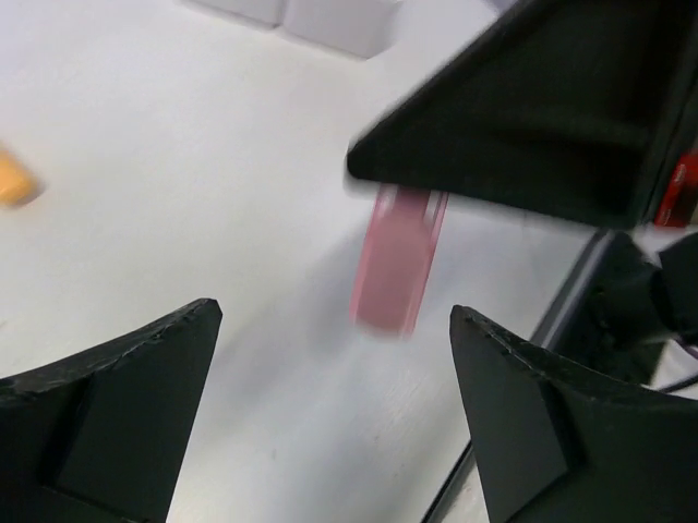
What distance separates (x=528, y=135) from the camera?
0.111 m

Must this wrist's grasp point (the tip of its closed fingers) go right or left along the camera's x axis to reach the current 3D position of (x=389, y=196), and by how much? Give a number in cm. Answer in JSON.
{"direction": "right", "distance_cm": 1.9}

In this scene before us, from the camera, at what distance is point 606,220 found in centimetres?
11.4

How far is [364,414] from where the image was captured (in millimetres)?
305

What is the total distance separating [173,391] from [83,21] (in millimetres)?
342

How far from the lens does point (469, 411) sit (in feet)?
0.405

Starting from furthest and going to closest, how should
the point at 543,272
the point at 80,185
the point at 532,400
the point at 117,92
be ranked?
the point at 543,272 → the point at 117,92 → the point at 80,185 → the point at 532,400

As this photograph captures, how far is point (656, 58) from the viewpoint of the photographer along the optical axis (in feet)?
0.313

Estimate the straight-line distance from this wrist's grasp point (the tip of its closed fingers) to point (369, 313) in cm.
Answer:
1.8

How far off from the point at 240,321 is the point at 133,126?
0.164m

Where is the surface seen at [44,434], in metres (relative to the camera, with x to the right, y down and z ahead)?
(-0.048, 0.027, 0.067)

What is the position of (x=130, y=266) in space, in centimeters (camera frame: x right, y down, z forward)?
(-14.4, 0.1, 28.0)

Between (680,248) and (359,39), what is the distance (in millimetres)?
323

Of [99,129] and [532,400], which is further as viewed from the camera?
[99,129]

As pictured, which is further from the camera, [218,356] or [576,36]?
[218,356]

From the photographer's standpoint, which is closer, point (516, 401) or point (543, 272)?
point (516, 401)

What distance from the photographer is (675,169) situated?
0.326ft

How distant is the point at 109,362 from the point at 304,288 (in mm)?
230

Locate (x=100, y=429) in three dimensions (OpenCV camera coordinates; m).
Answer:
(-0.048, 0.032, 0.082)

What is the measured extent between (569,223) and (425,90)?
5.4cm

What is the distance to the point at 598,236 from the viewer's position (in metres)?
0.454

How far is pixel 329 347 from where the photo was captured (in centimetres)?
31.1

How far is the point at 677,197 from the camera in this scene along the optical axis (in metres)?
0.102

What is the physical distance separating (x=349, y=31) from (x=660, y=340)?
38.9 centimetres

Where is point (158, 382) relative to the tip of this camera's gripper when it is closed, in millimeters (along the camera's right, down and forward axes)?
(-41, 13, -44)

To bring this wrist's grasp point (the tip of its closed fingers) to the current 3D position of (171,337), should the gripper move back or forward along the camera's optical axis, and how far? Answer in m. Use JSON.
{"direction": "back", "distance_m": 0.036}

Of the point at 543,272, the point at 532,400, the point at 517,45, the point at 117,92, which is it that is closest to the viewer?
the point at 532,400
